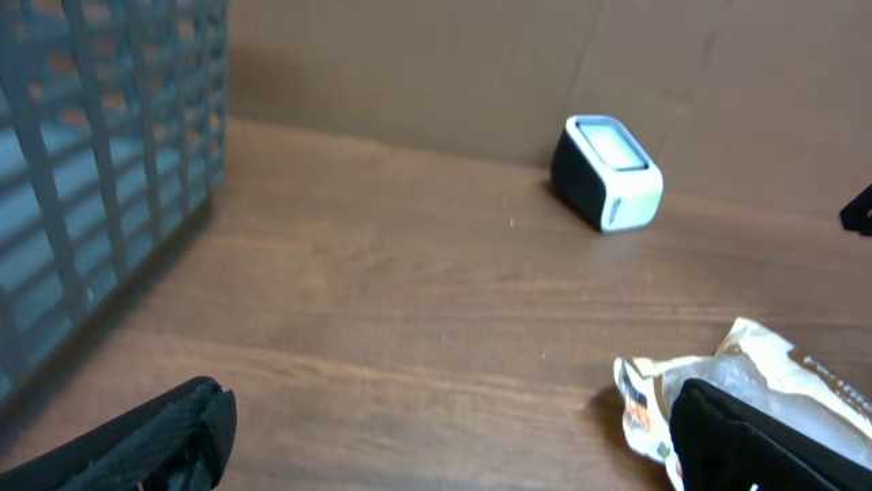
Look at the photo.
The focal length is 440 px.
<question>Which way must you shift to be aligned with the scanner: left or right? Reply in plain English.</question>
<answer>To reach the scanner, the hand has to go right.</answer>
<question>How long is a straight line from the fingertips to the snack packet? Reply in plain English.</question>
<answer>Distance from the claw tips to the snack packet is estimated at 22.0 cm.</answer>
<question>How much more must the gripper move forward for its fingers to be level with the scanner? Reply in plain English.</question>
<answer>The forward distance from the fingertips along the gripper's pointing direction to the scanner is 38.5 cm.</answer>
